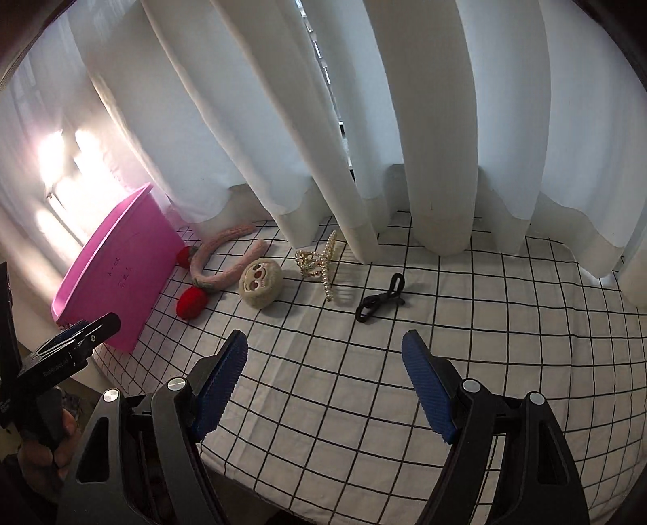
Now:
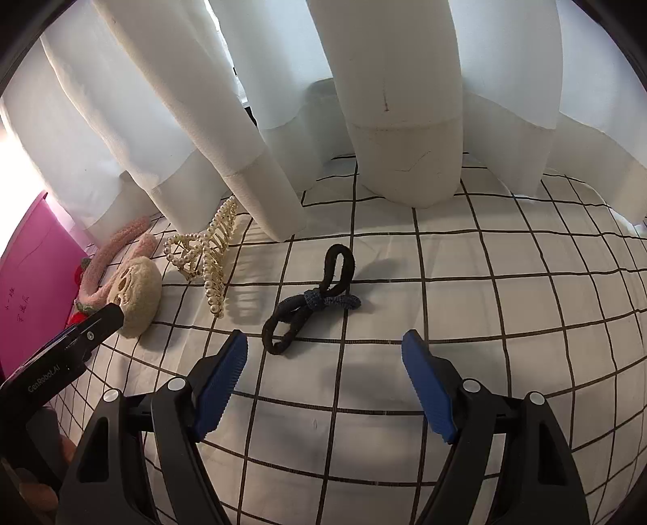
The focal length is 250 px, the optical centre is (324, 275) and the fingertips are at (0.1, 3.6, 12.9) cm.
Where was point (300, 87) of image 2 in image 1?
[384, 167]
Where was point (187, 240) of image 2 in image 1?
[307, 254]
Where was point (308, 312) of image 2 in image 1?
[379, 304]
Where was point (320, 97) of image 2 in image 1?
[394, 174]
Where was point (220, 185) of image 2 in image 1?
[321, 216]
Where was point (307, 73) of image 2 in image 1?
[388, 158]
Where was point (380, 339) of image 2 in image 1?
[412, 321]
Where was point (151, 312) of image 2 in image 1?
[276, 294]
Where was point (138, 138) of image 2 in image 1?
[274, 180]
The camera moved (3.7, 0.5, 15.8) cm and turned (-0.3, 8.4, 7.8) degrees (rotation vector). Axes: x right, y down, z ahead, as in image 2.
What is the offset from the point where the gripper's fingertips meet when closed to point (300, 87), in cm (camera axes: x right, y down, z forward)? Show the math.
In image 1: (384, 167)
Lens distortion: too large to triangulate
Depth ≈ 17.4 cm
Right of the camera ≈ -2.2 cm
Down from the camera ≈ -16.7 cm
From the fingertips = (right, down, depth) - fingertips = (-2.2, -16.7, 17.4) - (0.1, 3.6, 12.9) = (-2.3, -20.3, 4.5) cm
Would closing now pinch that exact spot? no
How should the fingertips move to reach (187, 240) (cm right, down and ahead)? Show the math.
In image 1: (307, 254)
Lens distortion: too large to triangulate
Depth ≈ 18.4 cm
Right of the camera ≈ -11.5 cm
Down from the camera ≈ -2.9 cm
From the fingertips = (right, down, depth) - fingertips = (-11.5, -2.9, 18.4) - (0.1, 3.6, 12.9) = (-11.6, -6.5, 5.5) cm
Would closing now pinch that exact spot? no
